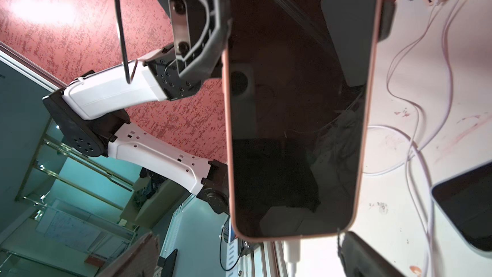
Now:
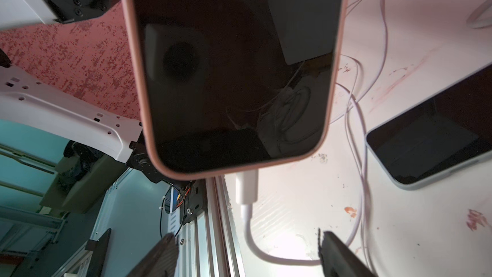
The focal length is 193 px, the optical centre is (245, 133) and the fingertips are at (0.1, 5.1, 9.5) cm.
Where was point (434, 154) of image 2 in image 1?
out of view
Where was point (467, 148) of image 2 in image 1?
out of view
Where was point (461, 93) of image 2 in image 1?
out of view
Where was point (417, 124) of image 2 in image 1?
out of view
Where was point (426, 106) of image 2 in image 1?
out of view
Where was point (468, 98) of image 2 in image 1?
out of view
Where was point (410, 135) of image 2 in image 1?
[485, 193]
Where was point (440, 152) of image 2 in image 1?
out of view
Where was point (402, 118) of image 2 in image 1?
[473, 173]
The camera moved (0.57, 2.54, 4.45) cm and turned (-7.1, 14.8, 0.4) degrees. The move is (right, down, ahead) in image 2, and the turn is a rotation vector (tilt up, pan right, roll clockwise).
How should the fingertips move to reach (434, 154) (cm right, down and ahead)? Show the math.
Match in image 1: out of view, so can't triangulate
Depth: about 18.3 cm
Right of the camera = (x - centre x) * depth / focal length = (434 - 245) * 18.3 / 193 = 17.9 cm
Down from the camera = (y - centre y) * depth / focal length = (154 - 133) * 18.3 / 193 = 2.0 cm
From the fingertips = (right, down, depth) - fingertips = (17.9, 2.0, 18.3) - (0.1, 5.1, 9.5) = (17.8, -3.1, 8.8) cm
Between the fingers? no
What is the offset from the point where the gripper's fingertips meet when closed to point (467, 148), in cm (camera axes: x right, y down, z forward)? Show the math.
Match in image 1: out of view, so can't triangulate
Depth: about 17.0 cm
Right of the camera = (x - centre x) * depth / focal length = (467 - 245) * 17.0 / 193 = 19.6 cm
Down from the camera = (y - centre y) * depth / focal length = (148 - 133) * 17.0 / 193 = 1.3 cm
From the fingertips = (right, down, depth) - fingertips = (19.6, 1.3, 17.0) - (0.1, 5.1, 9.5) = (19.5, -3.8, 7.5) cm
Between the fingers? no
